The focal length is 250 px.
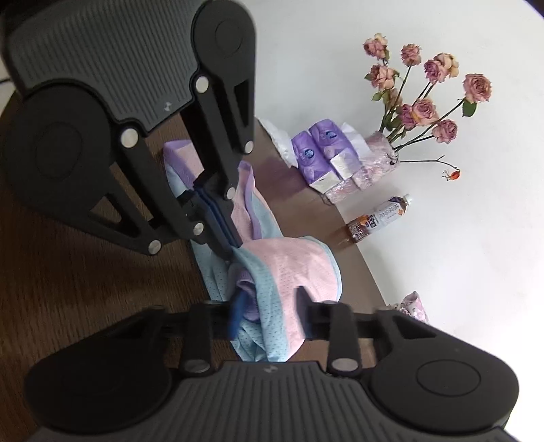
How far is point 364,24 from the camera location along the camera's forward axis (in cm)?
80.6

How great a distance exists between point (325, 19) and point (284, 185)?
108.4 cm

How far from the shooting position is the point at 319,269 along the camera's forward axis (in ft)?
0.799

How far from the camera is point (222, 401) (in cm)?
4.3

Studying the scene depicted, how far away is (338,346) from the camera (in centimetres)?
6.7

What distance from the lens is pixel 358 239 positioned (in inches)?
27.98

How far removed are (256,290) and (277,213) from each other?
21.9cm

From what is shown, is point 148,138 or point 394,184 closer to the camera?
point 148,138

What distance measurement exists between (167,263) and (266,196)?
0.221 metres

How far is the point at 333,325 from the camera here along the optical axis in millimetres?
83

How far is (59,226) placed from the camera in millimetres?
105

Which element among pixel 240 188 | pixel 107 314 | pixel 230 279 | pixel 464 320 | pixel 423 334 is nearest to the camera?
pixel 423 334

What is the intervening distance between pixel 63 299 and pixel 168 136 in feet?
0.658

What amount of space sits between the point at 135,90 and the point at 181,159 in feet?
0.494

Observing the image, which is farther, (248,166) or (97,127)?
(248,166)

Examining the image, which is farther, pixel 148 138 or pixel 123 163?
pixel 148 138

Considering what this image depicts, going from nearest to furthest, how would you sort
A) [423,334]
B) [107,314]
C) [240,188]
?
1. [423,334]
2. [107,314]
3. [240,188]

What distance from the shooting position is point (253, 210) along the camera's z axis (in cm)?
29.7

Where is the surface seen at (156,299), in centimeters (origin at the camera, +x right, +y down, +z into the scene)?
(-7.1, 4.3, 14.1)

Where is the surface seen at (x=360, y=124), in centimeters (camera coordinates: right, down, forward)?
(31.1, -36.6, 79.9)

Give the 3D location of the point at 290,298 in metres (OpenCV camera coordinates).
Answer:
(0.014, 0.052, 0.187)

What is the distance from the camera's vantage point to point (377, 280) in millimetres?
712

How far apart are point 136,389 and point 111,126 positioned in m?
0.084
